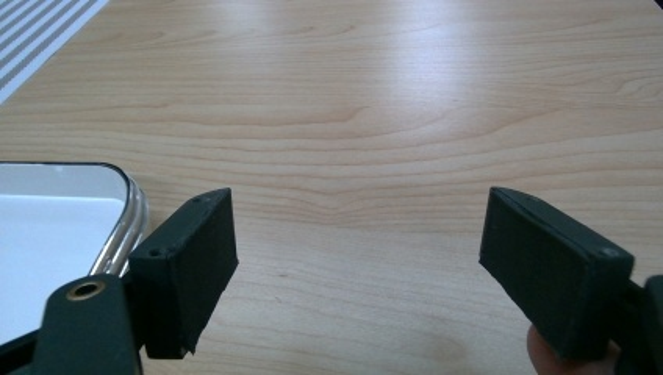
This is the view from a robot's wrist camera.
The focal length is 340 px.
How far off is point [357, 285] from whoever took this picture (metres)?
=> 0.143 m
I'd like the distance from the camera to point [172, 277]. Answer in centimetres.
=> 6.4 cm
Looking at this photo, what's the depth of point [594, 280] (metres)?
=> 0.061 m
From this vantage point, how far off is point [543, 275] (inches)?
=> 2.8 in
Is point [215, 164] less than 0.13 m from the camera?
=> No
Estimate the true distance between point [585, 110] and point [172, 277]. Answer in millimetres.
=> 220 mm
